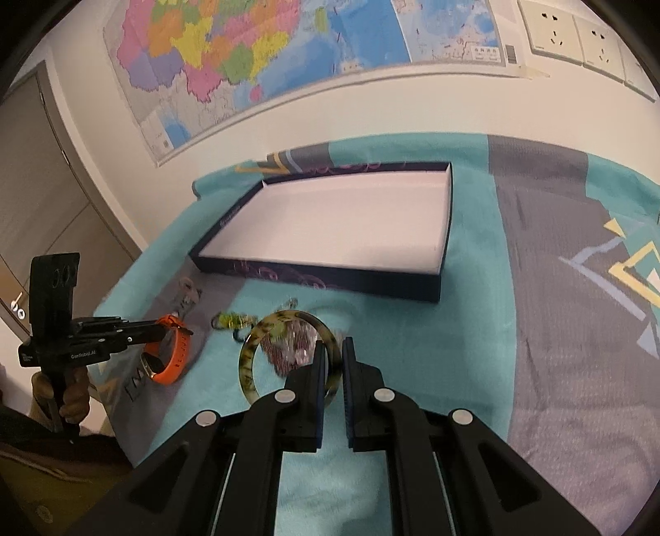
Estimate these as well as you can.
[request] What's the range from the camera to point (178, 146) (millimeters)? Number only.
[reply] 521
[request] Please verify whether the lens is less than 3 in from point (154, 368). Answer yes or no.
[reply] No
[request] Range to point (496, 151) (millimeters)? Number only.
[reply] 259
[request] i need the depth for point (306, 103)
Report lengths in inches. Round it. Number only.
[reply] 13
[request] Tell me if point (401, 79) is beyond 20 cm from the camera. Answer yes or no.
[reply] Yes
